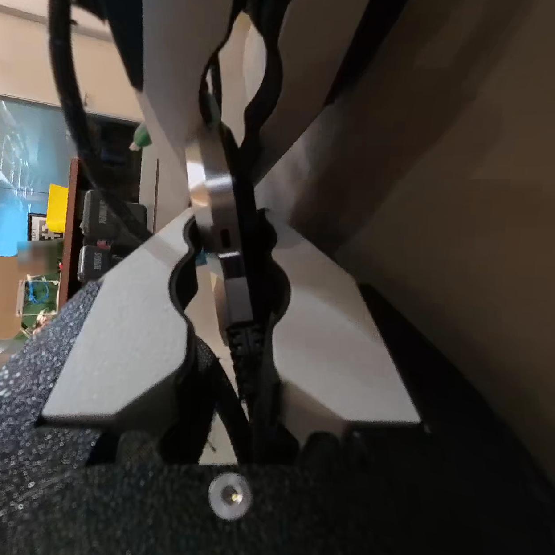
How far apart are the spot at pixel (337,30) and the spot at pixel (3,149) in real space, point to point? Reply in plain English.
Between the spot at pixel (337,30) and the spot at pixel (3,149), the distance is 424.7 centimetres.
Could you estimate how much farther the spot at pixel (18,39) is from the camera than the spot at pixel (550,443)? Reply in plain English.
The distance from the camera to the spot at pixel (18,39) exceeds that to the spot at pixel (550,443) by 306.5 centimetres.
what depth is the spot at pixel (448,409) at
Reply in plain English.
The camera sees the spot at pixel (448,409) at a depth of 7.3 centimetres.
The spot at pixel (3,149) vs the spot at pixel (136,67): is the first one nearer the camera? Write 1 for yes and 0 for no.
0
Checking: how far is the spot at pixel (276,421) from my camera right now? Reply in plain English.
The camera is separated from the spot at pixel (276,421) by 8.1 centimetres.
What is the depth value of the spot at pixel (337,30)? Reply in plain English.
From the viewpoint of this photo, the spot at pixel (337,30) is 10.9 centimetres away.
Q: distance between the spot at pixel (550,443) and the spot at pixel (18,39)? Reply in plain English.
The distance separating the spot at pixel (550,443) and the spot at pixel (18,39) is roughly 484.3 centimetres.
